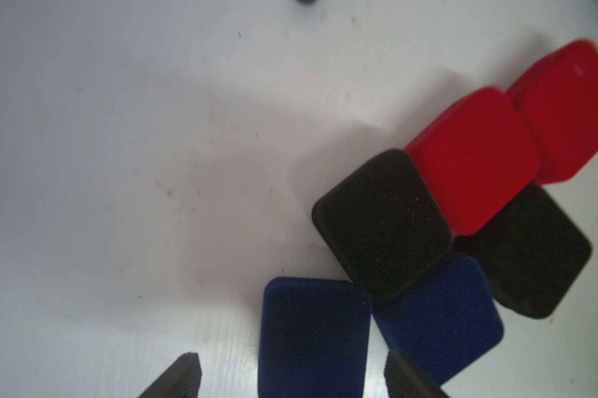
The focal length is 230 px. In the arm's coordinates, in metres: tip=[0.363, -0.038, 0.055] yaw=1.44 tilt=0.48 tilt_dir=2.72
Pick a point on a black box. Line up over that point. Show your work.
Black box: pixel (383, 225)
Where the gripper would land: (273, 333)
Error right in the image ≈ 0.055 m
Error up in the image ≈ 0.050 m
Image right, in the arm's axes = (cos(yaw), sin(yaw)) = (cos(1.44), sin(1.44)) = (0.130, 0.991)
Image up, in the arm's axes = (-sin(yaw), cos(yaw)) = (-0.991, 0.130)
Move = error right × image right + error up × image up = 0.055 × (0.130, 0.991) + 0.050 × (-0.991, 0.130) = (-0.042, 0.061) m
New position = tip + move = (0.363, -0.038) + (-0.042, 0.061) = (0.321, 0.023) m
Distance to move = √((-0.042)² + 0.061²) = 0.074 m
Lined up already (within 0.02 m)? 0.074 ≥ 0.02, so no
